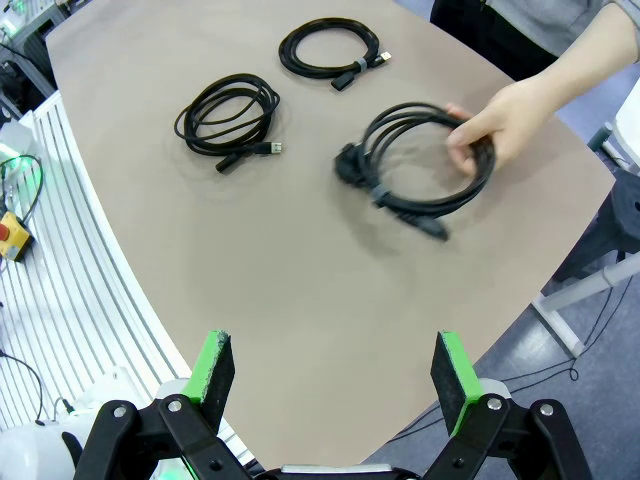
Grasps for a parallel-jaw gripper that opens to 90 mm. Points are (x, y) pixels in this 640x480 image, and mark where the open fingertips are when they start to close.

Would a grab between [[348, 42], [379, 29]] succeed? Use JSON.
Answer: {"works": true}

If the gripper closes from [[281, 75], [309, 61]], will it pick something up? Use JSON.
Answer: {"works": true}

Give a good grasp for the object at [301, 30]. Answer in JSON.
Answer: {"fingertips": [[273, 55], [301, 52]]}

